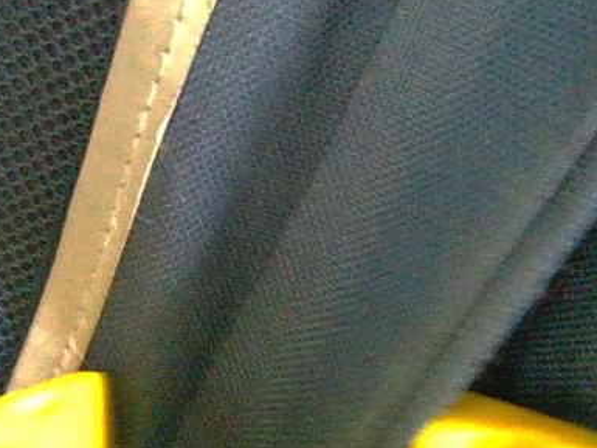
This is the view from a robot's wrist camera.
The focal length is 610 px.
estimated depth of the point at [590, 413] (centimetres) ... 7.9
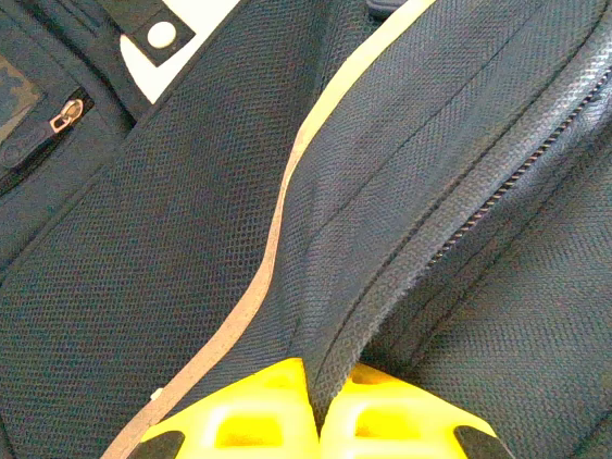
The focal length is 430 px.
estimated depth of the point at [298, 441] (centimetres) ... 6.1
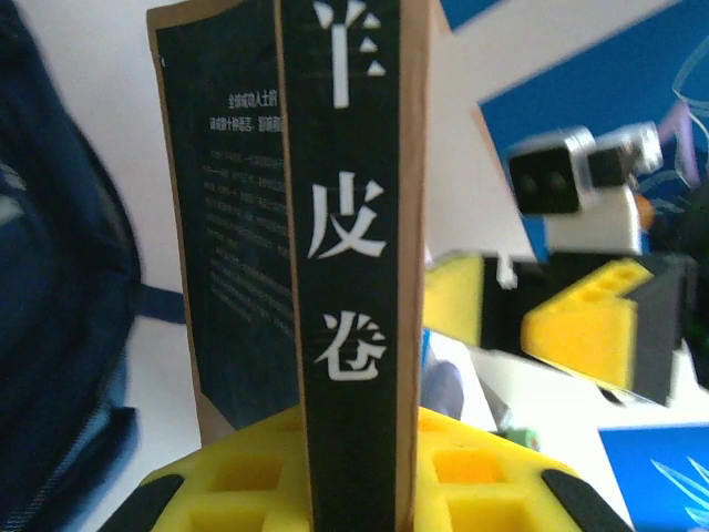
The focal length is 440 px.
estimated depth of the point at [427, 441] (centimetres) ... 7.3
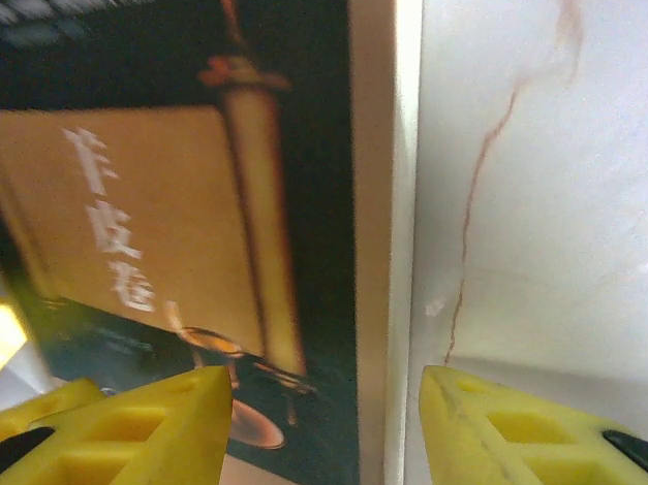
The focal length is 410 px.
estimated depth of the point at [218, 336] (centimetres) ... 10.2
